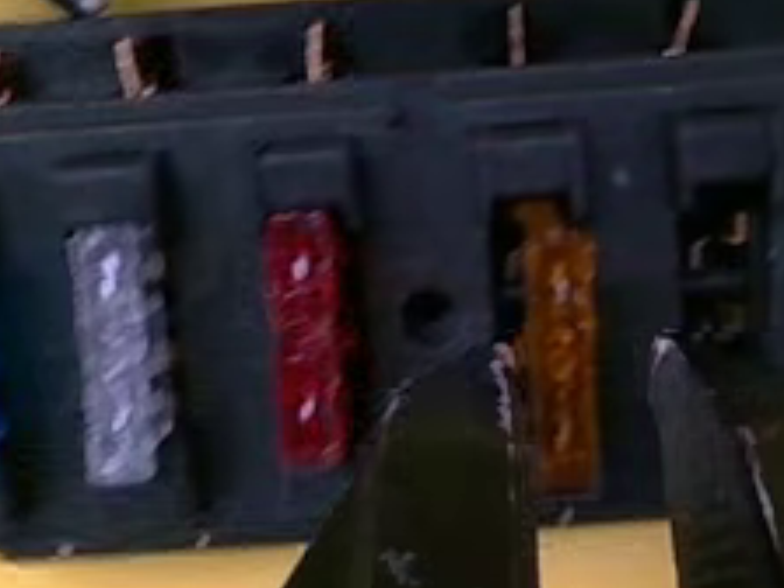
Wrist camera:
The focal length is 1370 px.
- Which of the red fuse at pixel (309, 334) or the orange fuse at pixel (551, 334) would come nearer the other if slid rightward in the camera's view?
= the red fuse
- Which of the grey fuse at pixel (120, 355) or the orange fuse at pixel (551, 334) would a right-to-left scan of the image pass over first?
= the orange fuse
